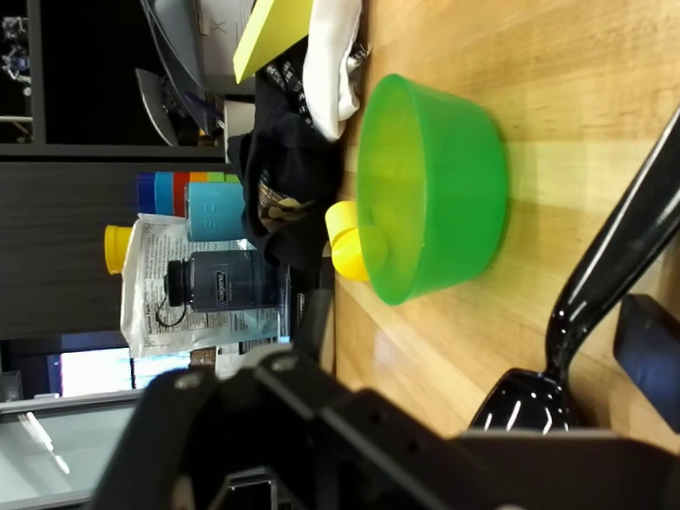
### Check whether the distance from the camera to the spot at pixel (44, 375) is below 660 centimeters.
Yes.

